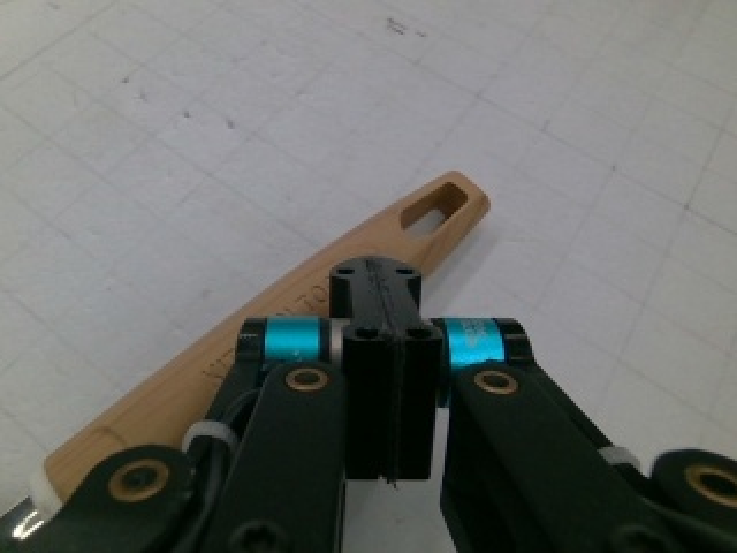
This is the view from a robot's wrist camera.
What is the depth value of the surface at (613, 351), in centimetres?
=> about 13.5 centimetres
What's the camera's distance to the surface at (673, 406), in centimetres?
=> about 13.0 centimetres
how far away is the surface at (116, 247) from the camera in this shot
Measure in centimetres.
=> about 12.9 centimetres
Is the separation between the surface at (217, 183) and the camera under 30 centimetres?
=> yes
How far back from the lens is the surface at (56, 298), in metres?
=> about 0.120 metres
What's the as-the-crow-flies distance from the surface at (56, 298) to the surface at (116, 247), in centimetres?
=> about 2.0 centimetres
